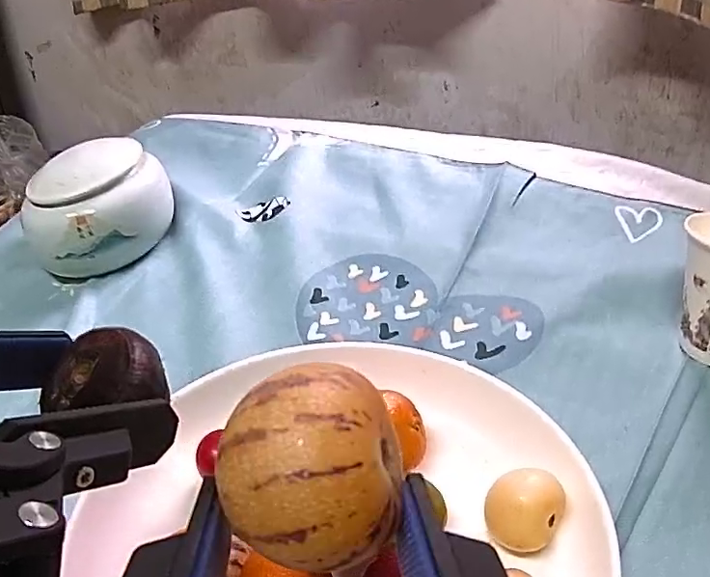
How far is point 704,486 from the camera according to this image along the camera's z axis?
10.45 inches

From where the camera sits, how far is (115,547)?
0.254 m

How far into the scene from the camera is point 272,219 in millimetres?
495

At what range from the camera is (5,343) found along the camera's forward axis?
5.92 inches

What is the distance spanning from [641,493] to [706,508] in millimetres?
39

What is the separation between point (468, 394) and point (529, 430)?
3.9cm

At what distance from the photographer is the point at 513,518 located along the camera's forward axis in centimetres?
24.0

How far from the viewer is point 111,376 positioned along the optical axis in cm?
15.1

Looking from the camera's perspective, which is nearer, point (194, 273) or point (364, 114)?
point (194, 273)

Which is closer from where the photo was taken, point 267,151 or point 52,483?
point 52,483

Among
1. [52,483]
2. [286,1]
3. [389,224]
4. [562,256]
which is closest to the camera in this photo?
[52,483]

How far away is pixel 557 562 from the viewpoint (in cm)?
23.6

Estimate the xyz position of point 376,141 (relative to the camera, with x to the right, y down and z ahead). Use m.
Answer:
(0.023, -0.152, 0.600)

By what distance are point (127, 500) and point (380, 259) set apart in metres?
0.255

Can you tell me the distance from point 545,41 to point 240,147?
1.931 ft

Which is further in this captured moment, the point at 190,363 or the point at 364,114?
the point at 364,114

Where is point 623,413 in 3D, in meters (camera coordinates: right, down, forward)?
(0.157, 0.069, 0.313)

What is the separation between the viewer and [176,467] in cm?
29.5

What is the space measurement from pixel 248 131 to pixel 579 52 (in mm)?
591

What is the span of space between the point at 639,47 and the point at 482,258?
66.6 cm

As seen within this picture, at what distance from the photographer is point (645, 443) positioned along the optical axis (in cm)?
29.3

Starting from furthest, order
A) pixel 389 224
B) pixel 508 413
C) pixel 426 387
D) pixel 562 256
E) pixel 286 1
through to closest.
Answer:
pixel 286 1 → pixel 389 224 → pixel 562 256 → pixel 426 387 → pixel 508 413

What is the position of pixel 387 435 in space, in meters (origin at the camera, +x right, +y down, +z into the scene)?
(0.006, 0.027, 0.107)
